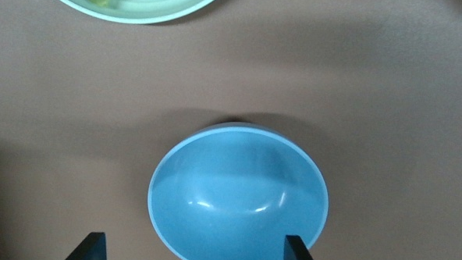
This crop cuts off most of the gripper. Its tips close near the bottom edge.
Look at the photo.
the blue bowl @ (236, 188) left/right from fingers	Right by 3.0 cm.
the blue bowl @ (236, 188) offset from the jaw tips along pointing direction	11.8 cm.
